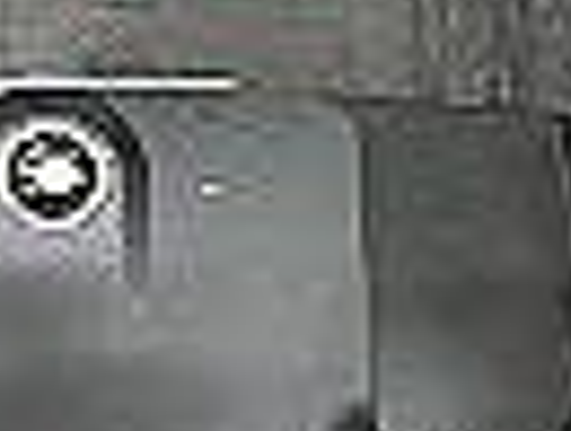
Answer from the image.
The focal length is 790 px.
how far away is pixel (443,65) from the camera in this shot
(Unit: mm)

810 mm

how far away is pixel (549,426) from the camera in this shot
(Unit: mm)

522 mm

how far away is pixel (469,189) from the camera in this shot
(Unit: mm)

541 mm

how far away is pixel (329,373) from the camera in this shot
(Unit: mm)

456 mm

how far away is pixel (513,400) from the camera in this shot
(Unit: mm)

517 mm

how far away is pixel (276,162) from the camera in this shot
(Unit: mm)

465 mm

